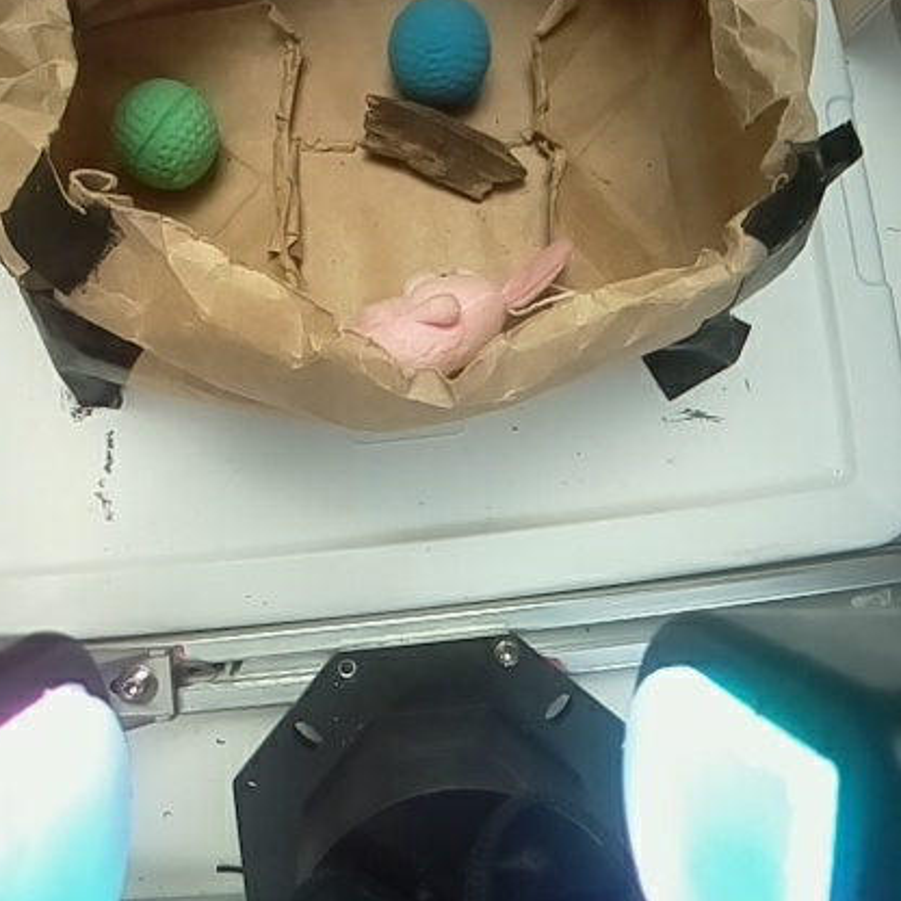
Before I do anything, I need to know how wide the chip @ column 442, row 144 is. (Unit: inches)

1.0 in

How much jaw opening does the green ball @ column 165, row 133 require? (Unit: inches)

1.5 in

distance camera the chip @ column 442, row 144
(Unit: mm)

281 mm

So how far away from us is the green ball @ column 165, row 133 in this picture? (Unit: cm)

25.8 cm

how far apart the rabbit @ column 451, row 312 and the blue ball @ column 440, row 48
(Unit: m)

0.102 m

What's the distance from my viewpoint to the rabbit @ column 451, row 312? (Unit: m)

0.249 m

